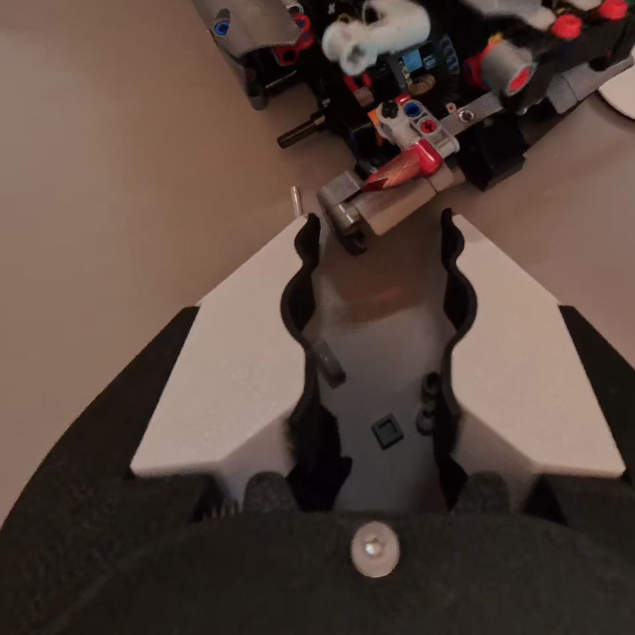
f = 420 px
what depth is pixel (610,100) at ~14.0 cm
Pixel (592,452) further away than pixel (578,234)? no
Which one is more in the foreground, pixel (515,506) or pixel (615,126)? pixel (515,506)
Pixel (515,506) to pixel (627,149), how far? ~14.9 cm
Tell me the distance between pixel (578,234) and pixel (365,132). ~8.7 cm
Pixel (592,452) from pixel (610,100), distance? ~15.1 cm
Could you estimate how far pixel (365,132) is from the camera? ~12.7 cm
